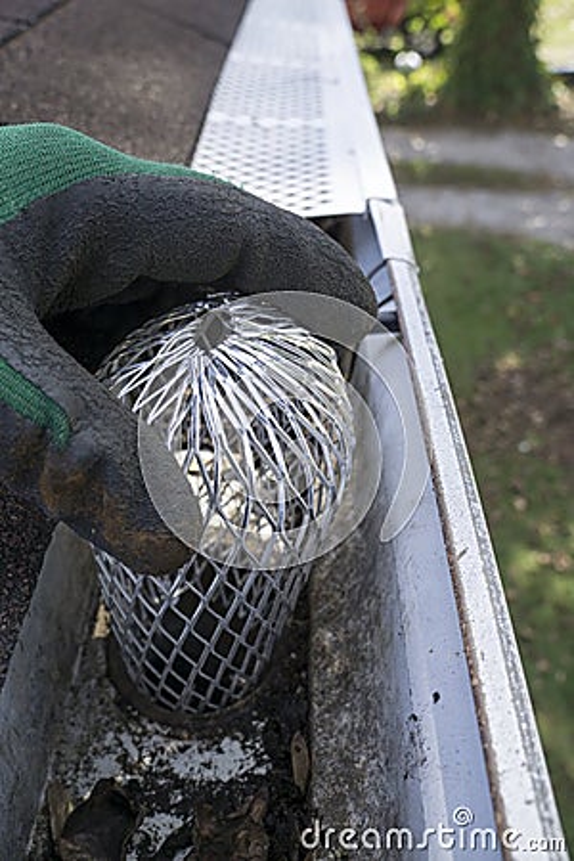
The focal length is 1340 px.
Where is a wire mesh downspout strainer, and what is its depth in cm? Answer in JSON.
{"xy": [242, 490], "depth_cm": 35.3}
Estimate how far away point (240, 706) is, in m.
0.40
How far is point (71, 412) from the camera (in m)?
0.29
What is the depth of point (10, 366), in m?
0.29
